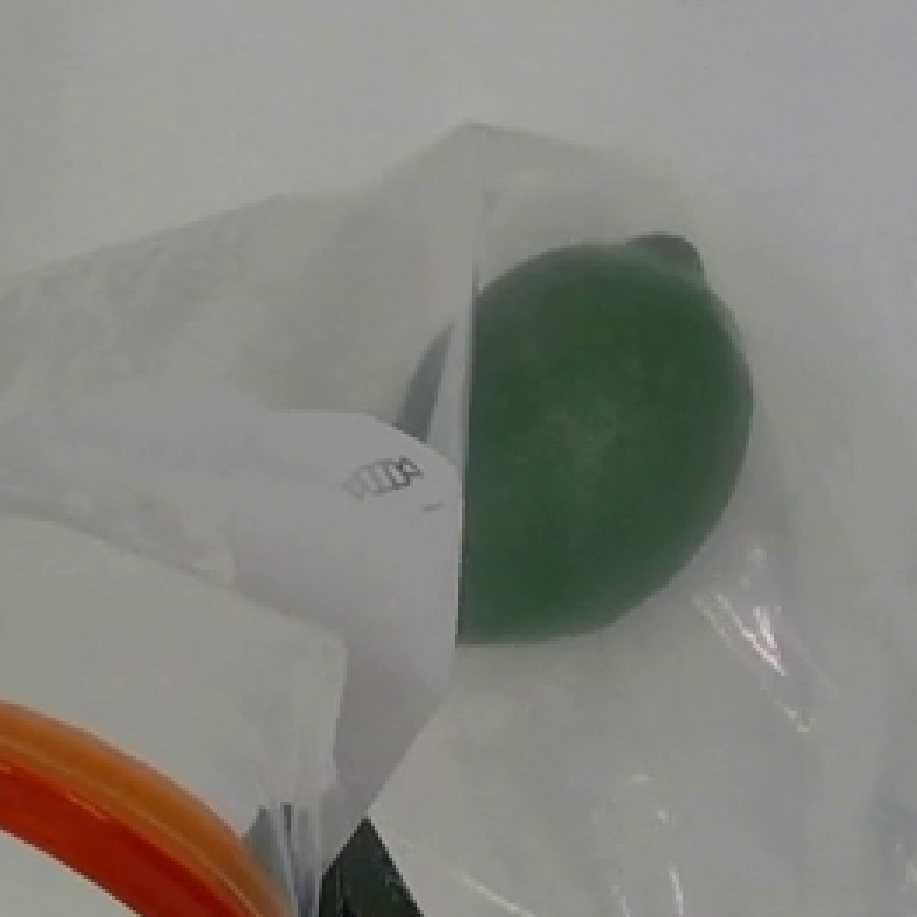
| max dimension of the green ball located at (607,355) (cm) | 8.1 |
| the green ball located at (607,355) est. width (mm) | 56 |
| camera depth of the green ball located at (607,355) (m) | 0.275 |
